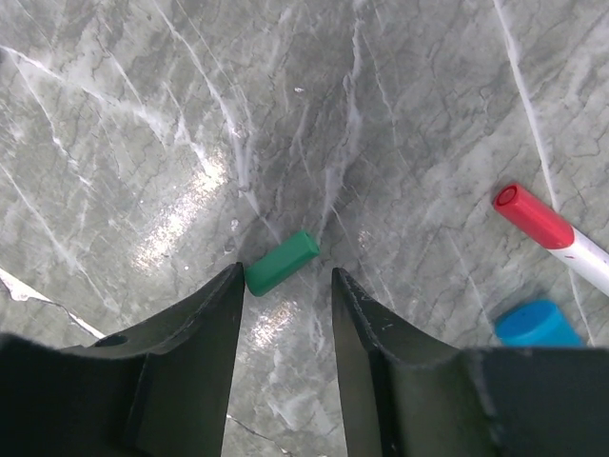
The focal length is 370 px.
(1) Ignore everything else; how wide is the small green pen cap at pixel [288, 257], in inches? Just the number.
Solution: 0.5
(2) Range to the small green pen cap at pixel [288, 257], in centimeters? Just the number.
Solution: 14.5
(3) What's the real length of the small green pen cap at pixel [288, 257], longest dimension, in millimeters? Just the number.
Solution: 33
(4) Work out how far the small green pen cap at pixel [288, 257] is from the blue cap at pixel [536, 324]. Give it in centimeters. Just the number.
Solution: 10.3
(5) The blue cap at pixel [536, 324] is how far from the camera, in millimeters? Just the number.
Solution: 148
